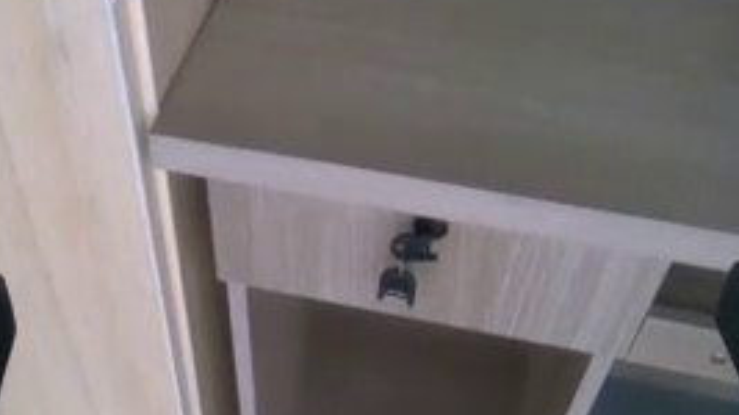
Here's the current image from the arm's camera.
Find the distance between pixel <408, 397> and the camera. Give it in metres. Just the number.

1.057

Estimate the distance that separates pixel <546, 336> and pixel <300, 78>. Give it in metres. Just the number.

0.234

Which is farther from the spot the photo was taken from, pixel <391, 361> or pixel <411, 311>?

pixel <391, 361>

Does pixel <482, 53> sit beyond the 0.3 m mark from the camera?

Yes.

